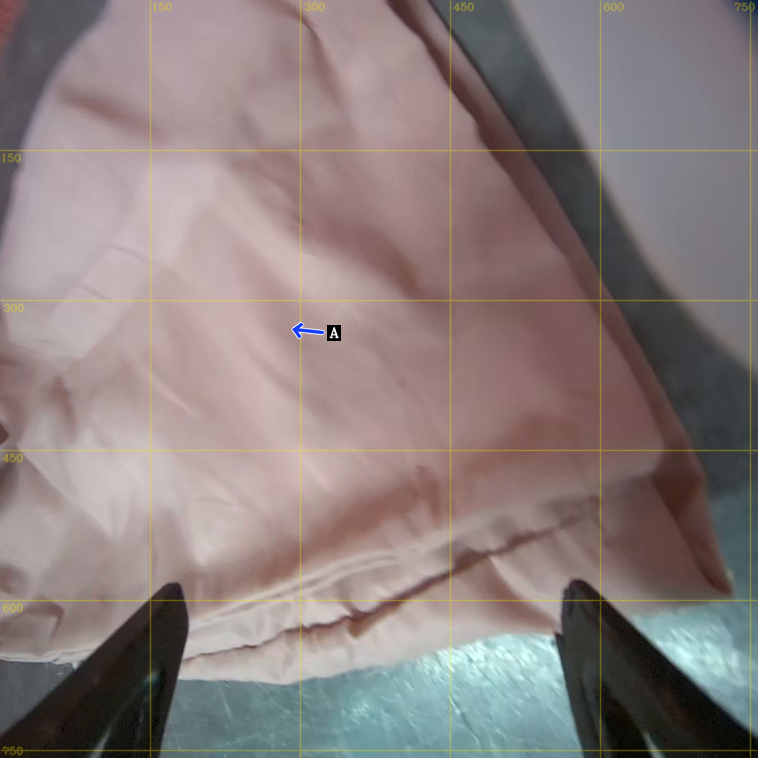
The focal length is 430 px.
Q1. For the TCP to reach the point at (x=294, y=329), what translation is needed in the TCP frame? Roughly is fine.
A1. 3 centimetres to the left, 2 centimetres up, 10 centimetres forward

